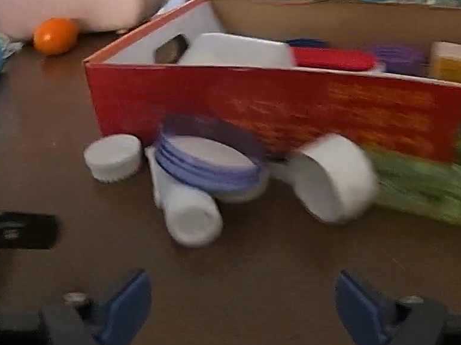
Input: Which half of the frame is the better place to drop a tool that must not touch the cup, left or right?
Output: left
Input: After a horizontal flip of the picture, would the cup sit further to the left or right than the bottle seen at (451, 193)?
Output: right
